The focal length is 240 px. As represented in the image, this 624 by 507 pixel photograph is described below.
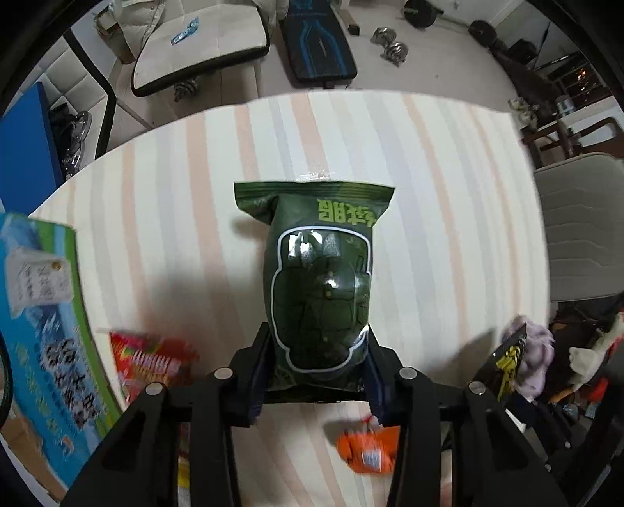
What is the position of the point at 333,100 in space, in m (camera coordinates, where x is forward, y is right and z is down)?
(0.151, 0.015, -0.126)

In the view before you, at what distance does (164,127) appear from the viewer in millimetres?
137

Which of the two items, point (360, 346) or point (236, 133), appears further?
point (236, 133)

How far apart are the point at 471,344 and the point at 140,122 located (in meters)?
1.230

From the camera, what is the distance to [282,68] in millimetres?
817

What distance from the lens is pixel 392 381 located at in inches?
2.91

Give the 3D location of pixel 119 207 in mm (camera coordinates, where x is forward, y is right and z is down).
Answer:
(134, -148, -43)

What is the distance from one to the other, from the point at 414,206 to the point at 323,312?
118mm

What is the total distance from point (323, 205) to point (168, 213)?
0.373ft

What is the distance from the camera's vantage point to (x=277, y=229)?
9.2cm

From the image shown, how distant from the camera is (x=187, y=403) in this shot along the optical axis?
61 mm

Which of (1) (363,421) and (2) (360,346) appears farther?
(1) (363,421)

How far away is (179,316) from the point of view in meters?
0.142

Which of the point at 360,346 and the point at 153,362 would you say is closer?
the point at 360,346

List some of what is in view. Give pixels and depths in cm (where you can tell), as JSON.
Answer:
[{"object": "blue-green milk carton box", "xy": [39, 332]}, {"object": "red packet", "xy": [152, 355], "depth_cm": 11.2}, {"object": "dark green snack bag", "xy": [318, 273], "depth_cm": 8.5}, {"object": "grey chair", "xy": [585, 226]}, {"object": "striped table", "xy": [429, 195], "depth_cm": 16.1}]

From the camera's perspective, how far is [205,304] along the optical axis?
145 millimetres

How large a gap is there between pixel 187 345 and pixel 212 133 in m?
0.142

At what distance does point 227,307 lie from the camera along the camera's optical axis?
0.146m
